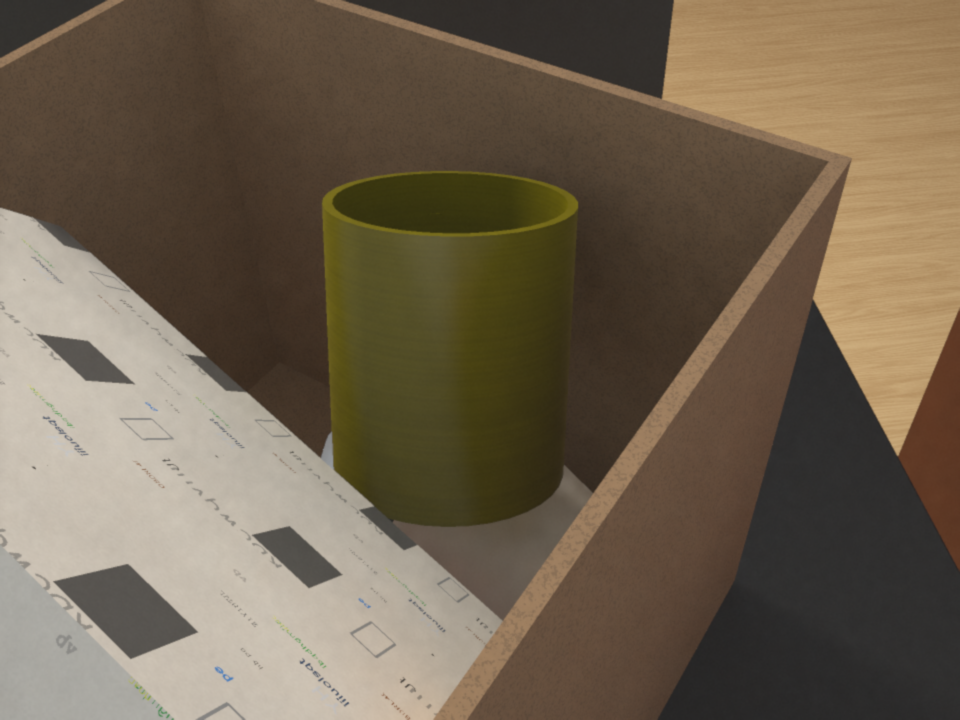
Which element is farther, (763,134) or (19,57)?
(19,57)

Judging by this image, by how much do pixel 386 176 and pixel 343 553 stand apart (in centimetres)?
14.0

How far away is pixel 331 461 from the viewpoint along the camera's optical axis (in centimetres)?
47.4

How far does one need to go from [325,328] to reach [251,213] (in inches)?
2.57

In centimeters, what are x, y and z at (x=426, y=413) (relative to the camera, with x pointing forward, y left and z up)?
(31.2, 1.6, -1.6)

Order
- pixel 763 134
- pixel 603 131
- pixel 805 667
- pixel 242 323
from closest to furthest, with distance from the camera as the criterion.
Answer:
pixel 763 134 → pixel 603 131 → pixel 805 667 → pixel 242 323

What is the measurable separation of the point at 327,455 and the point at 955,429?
0.43m

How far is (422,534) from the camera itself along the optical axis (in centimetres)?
38.0

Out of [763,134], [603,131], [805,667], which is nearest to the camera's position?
[763,134]

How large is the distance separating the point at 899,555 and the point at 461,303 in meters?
0.28

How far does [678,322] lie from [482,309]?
105 millimetres

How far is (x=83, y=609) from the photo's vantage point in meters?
0.16

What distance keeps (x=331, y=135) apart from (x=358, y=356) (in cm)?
13.9

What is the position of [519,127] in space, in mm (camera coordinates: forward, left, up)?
(362, -14, 80)

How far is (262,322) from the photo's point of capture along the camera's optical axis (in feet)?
1.74

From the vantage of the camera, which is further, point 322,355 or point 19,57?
point 322,355

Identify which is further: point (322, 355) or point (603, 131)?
point (322, 355)

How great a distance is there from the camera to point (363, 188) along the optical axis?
34.6 cm

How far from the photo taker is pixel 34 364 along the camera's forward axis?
235mm

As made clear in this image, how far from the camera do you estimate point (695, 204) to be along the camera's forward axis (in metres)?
0.34

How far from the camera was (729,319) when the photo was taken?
0.26m

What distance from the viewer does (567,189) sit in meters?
0.37

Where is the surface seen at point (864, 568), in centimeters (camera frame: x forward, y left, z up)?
(46.5, -16.9, -9.2)
